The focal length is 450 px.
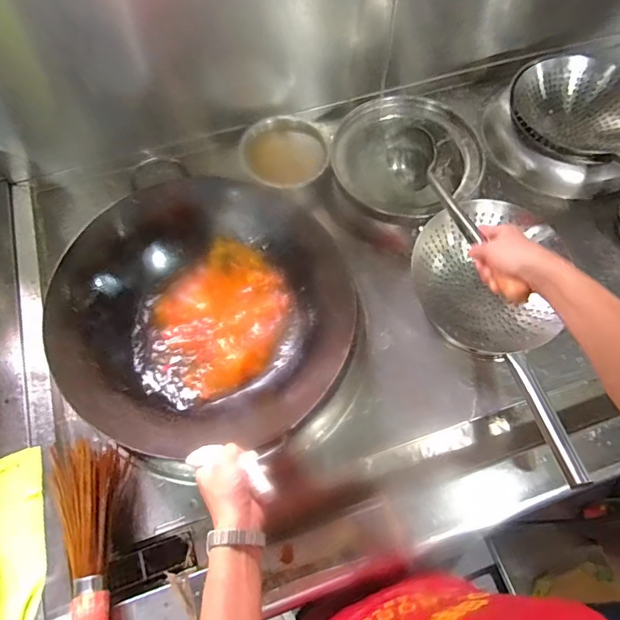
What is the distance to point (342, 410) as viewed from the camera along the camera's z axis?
2.585 ft

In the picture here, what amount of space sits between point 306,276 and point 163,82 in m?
0.65

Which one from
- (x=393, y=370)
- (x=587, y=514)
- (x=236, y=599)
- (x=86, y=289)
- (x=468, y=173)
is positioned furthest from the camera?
(x=587, y=514)

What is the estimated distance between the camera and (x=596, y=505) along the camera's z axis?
1152 millimetres

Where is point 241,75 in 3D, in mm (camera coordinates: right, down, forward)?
(-162, -554, 1059)

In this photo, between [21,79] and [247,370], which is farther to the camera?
[21,79]

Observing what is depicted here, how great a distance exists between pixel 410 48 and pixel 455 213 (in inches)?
26.33

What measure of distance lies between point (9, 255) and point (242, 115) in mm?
609

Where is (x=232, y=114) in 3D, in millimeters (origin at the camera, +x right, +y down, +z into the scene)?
(-189, -479, 1100)

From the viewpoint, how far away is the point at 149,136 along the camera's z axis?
42.18 inches

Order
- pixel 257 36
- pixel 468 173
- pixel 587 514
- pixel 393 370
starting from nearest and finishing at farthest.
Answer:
pixel 393 370 < pixel 468 173 < pixel 257 36 < pixel 587 514

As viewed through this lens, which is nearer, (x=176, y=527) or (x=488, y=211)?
(x=176, y=527)

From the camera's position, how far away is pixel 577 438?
0.73 meters

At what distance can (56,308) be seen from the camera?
0.64 meters

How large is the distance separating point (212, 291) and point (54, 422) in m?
0.34

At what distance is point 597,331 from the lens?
453 mm

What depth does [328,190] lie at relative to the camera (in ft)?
3.06

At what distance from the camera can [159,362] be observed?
731mm

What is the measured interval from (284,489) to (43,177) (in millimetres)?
824

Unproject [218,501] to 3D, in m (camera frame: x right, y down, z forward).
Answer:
(-0.102, 0.214, 0.500)

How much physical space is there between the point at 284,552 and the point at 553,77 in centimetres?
111.6

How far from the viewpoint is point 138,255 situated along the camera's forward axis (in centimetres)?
72.8

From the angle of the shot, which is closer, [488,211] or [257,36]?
[488,211]
